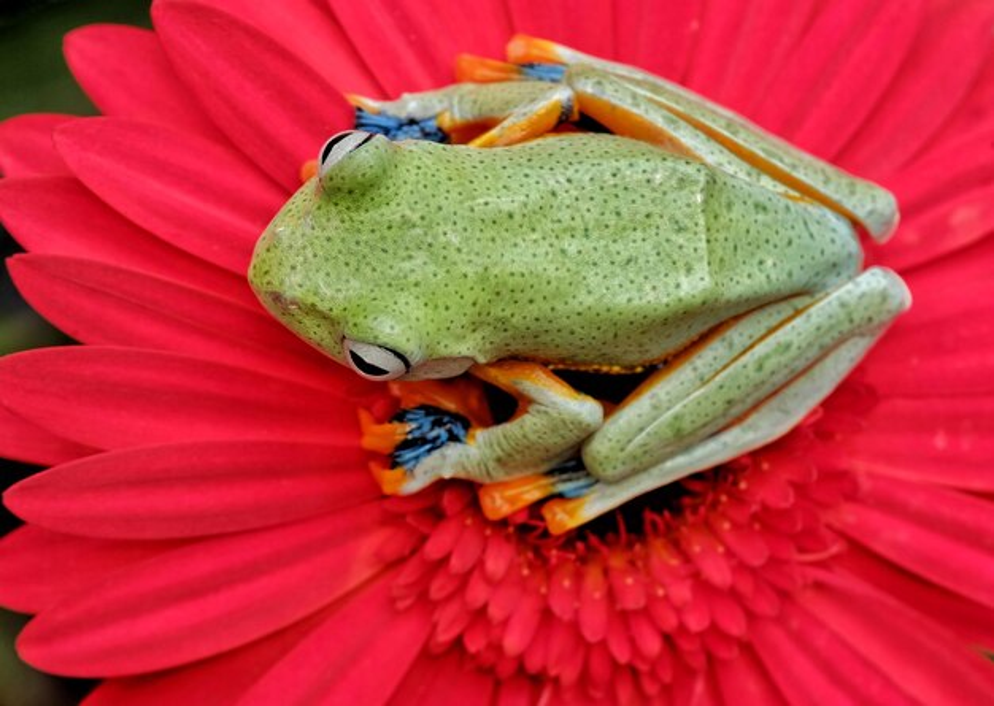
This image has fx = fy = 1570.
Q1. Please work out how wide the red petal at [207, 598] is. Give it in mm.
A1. I'd say 10 millimetres.

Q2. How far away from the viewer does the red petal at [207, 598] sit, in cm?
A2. The camera is 14.7 centimetres from the red petal at [207, 598].

